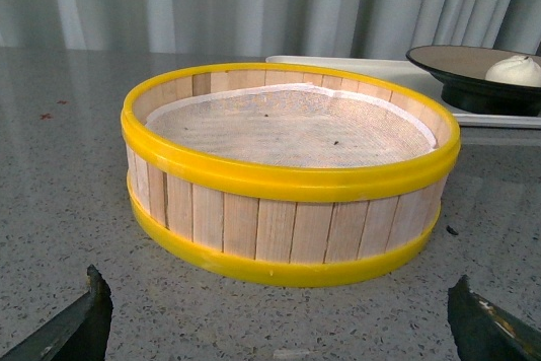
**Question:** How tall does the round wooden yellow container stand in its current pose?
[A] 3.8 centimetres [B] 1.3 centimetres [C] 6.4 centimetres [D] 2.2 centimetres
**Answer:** [C] 6.4 centimetres

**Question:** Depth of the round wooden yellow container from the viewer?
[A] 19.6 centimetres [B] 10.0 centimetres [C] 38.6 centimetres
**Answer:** [A] 19.6 centimetres

